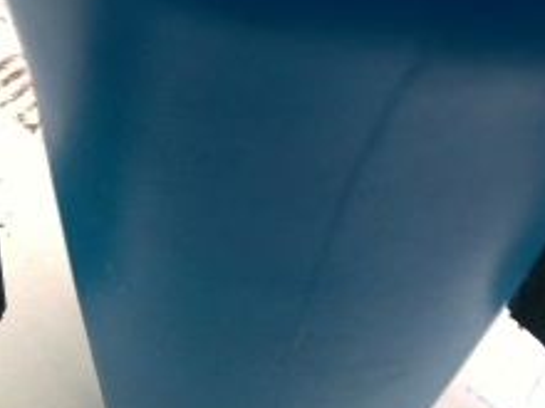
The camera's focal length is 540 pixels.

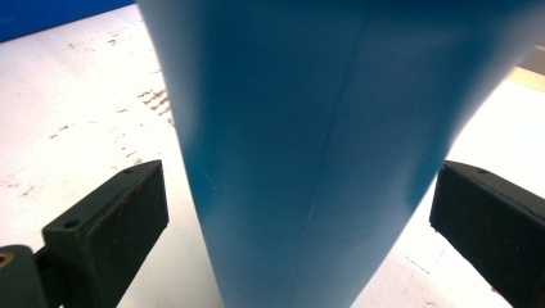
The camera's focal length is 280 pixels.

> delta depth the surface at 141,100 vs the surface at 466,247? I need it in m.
Roughly 0.168 metres.
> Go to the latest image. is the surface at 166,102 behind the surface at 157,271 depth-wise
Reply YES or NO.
YES.
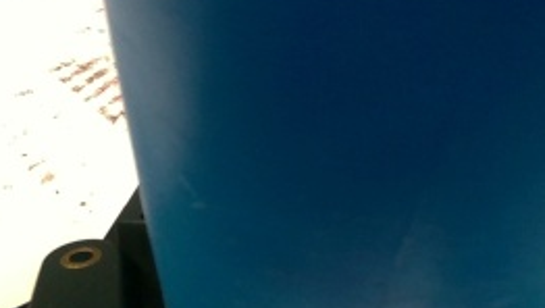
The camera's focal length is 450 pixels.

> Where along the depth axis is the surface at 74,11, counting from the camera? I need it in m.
Roughly 0.285 metres.
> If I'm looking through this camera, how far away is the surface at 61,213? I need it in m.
Roughly 0.178 metres.
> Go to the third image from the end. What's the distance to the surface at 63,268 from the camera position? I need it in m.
Roughly 0.178 metres.
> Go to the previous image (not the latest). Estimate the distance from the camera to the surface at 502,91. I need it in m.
Roughly 0.278 metres.
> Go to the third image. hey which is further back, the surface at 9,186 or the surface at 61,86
The surface at 61,86.
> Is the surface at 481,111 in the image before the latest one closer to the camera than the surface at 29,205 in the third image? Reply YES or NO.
NO.
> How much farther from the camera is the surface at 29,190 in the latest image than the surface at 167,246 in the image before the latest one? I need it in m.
0.025 metres.
